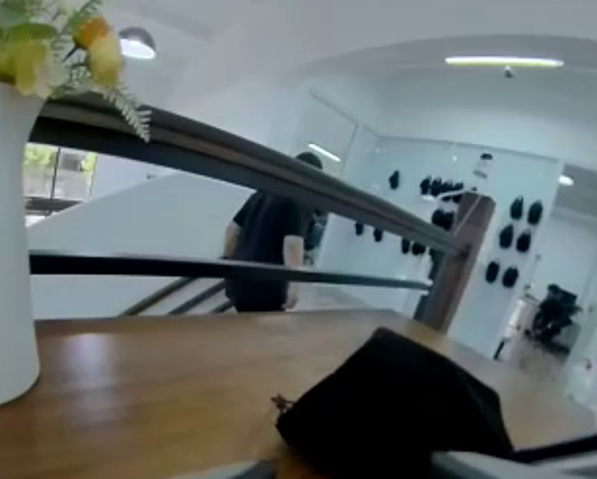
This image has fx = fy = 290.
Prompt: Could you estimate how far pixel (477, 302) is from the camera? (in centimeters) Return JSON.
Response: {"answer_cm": 300.4}

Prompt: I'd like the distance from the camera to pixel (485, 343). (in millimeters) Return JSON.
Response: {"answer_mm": 2867}

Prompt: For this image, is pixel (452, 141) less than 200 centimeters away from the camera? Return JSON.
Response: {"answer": false}

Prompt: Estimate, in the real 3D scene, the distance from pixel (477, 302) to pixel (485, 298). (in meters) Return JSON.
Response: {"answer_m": 0.104}

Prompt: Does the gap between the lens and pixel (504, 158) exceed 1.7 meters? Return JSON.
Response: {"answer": true}

